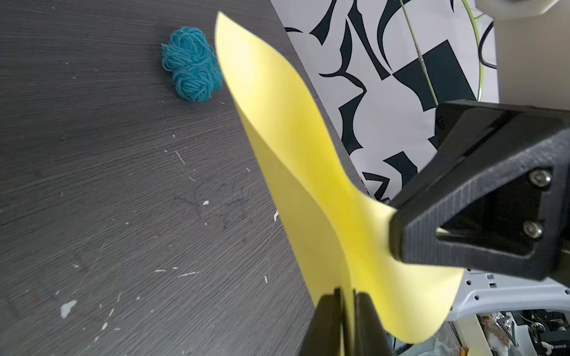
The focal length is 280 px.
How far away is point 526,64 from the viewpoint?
4.26 inches

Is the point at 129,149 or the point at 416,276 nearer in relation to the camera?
the point at 416,276

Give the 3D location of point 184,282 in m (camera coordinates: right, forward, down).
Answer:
(-0.094, 0.316, 0.094)

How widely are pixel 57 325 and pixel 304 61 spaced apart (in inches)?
25.16

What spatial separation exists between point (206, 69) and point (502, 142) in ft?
1.190

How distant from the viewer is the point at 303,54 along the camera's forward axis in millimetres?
711

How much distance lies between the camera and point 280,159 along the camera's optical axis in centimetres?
8.9

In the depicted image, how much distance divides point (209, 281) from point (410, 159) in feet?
1.711

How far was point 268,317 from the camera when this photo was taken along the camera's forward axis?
368 millimetres

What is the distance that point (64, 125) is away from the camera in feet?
0.953

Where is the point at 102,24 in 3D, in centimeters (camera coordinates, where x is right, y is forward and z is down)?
(-19.7, 34.6, -16.1)

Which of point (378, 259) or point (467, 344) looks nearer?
point (378, 259)

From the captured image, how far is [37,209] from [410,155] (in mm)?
633

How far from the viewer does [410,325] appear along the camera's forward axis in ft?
0.382

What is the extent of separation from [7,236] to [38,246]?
0.058ft

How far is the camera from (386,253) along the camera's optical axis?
10.1cm

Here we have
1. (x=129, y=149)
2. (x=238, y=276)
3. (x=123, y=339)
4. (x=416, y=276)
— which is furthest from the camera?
(x=238, y=276)

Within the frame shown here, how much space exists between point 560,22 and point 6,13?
0.408 meters

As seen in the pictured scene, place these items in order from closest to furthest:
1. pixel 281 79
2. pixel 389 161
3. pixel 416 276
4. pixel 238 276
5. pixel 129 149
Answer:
pixel 281 79 → pixel 416 276 → pixel 129 149 → pixel 238 276 → pixel 389 161

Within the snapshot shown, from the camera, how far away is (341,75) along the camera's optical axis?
68.0 centimetres

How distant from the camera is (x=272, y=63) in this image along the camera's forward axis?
0.283ft

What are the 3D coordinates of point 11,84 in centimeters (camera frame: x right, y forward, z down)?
(-21.9, 27.5, -7.4)

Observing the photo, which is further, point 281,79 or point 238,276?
point 238,276
